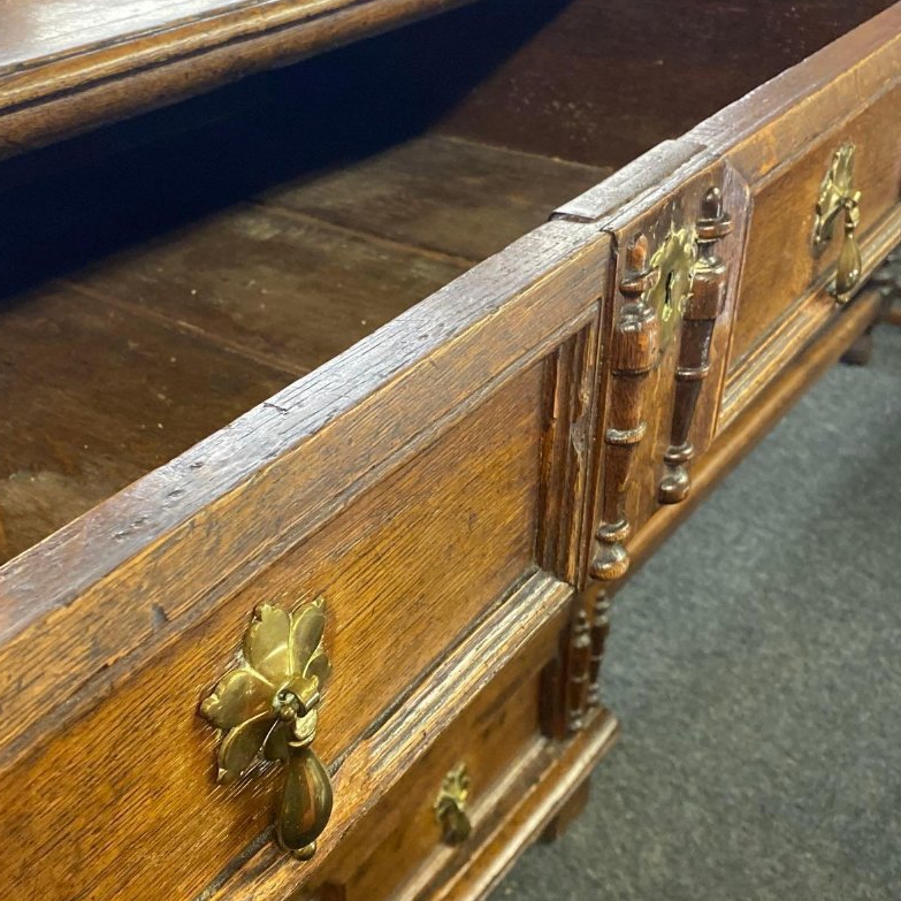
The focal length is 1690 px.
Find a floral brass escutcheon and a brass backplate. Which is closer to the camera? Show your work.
Floral brass escutcheon: pixel (279, 716), depth ≈ 57.7 cm
Brass backplate: pixel (673, 279), depth ≈ 72.1 cm
Compare the depths: 57.7 < 72.1
Closer to the camera: floral brass escutcheon
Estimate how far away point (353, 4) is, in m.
0.746
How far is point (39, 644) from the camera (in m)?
0.482
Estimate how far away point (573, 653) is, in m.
0.981
